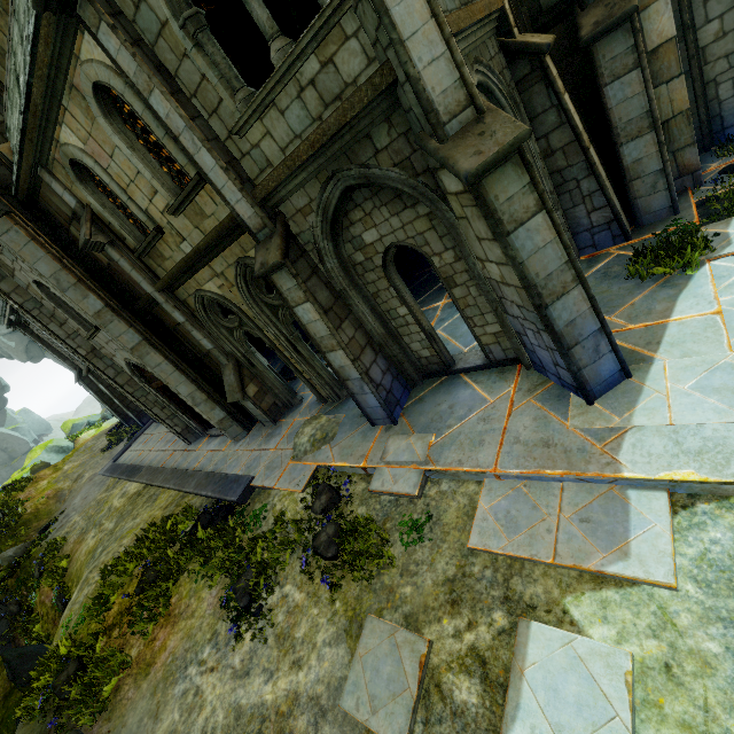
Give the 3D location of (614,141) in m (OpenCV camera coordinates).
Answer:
(4.72, -4.30, 7.00)

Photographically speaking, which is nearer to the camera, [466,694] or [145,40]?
[466,694]

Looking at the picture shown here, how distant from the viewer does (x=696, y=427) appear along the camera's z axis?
4223 millimetres

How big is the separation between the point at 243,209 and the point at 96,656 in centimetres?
962

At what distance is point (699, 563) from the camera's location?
139 inches

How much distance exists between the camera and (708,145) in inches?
323

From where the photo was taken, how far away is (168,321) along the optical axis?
10.9 m

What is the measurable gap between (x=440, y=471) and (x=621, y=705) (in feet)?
10.7

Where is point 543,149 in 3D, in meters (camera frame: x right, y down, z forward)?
(3.38, -4.18, 7.05)

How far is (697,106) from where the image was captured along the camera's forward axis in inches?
309

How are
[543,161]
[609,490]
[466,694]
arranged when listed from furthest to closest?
1. [543,161]
2. [609,490]
3. [466,694]

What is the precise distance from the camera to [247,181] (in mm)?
5941

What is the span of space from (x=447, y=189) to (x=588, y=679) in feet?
17.6

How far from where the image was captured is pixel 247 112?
514 centimetres

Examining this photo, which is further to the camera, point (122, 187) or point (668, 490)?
point (122, 187)

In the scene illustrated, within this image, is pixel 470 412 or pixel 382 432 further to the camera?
pixel 382 432

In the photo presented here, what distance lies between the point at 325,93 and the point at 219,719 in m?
9.01

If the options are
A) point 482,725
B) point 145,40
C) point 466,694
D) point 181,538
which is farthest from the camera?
point 181,538

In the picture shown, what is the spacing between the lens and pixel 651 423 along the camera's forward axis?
454cm

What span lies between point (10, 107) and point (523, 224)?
11478mm

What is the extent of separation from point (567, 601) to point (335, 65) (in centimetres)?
661

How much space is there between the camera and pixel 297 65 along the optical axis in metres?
4.50

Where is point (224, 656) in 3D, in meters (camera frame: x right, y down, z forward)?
(-2.47, 5.02, 6.36)
